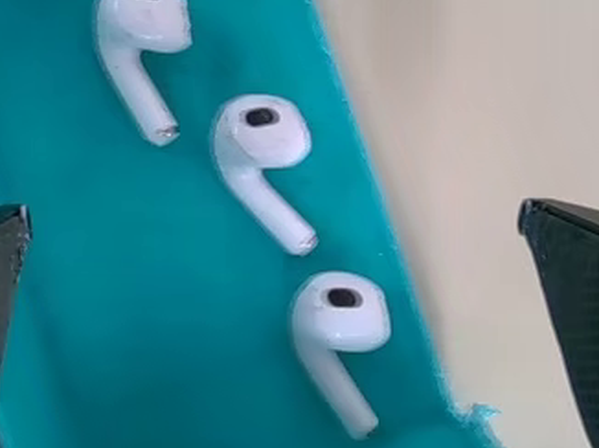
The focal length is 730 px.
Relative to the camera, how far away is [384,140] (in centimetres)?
19.8

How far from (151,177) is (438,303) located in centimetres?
8.3

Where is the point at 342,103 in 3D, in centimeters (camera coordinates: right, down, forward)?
(1.1, -3.3, 19.7)

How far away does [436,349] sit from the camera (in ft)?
0.64

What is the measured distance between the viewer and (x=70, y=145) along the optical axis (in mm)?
188

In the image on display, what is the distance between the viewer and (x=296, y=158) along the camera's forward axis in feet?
0.60

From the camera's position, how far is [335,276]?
0.19m

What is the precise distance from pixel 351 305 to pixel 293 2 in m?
0.08

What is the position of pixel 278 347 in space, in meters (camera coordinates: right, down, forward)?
(-0.006, 0.032, 0.192)

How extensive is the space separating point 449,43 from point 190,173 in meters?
0.08

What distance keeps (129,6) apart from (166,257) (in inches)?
2.58

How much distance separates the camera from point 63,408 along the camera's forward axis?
0.18m

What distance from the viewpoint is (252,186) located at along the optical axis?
185 mm

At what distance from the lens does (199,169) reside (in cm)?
19.1

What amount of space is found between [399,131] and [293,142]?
0.113ft

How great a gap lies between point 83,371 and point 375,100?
0.11 m

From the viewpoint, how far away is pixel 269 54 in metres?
0.19

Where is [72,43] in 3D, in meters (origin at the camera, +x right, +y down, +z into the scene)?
(-0.062, -0.049, 0.189)
